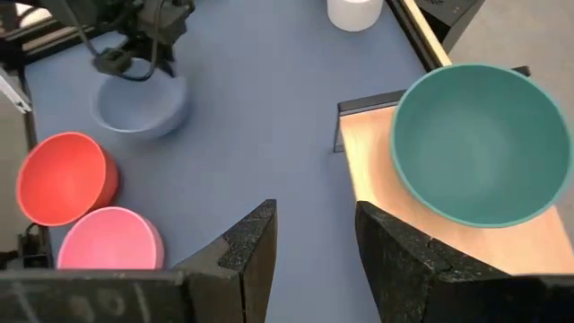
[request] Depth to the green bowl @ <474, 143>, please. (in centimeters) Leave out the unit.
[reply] 28.6
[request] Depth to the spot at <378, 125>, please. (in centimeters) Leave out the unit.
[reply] 33.7
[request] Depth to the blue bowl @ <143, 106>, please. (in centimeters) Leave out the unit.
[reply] 54.8
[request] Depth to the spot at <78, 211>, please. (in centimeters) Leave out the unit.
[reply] 49.1
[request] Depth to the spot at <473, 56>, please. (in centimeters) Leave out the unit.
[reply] 142.3
